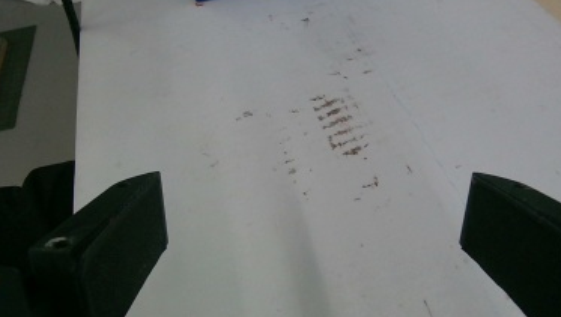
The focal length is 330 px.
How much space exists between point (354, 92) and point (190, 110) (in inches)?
6.21

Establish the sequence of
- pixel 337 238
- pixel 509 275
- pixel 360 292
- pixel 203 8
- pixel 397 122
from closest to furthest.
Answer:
1. pixel 509 275
2. pixel 360 292
3. pixel 337 238
4. pixel 397 122
5. pixel 203 8

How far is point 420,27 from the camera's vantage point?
0.351 metres

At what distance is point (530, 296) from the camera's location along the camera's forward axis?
7.3 centimetres

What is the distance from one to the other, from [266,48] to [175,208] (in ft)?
0.636

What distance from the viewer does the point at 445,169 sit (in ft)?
0.864

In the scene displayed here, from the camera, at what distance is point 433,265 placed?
8.89 inches

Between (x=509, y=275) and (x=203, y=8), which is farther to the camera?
(x=203, y=8)

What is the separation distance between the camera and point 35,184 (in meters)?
0.402

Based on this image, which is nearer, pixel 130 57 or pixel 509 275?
pixel 509 275

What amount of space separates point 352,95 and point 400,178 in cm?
9.4

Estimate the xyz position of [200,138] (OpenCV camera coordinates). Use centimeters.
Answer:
(-7.2, -1.8, 29.8)

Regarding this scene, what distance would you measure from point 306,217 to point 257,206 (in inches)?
1.53

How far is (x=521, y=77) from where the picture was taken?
12.07 inches

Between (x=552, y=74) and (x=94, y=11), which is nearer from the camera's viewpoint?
(x=552, y=74)

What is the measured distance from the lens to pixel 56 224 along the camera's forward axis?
0.373m

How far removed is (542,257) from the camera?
0.069m

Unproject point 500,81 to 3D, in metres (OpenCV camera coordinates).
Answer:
(0.206, -0.072, 0.306)

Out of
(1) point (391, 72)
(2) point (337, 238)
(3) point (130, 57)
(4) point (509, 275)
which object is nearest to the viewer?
(4) point (509, 275)

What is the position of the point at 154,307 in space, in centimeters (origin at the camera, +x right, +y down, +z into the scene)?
(-8.9, 10.4, 22.6)

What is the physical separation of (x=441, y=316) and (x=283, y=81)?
0.237 metres

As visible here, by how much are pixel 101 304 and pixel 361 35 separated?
0.354 meters

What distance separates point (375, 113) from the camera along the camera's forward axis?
0.976 ft
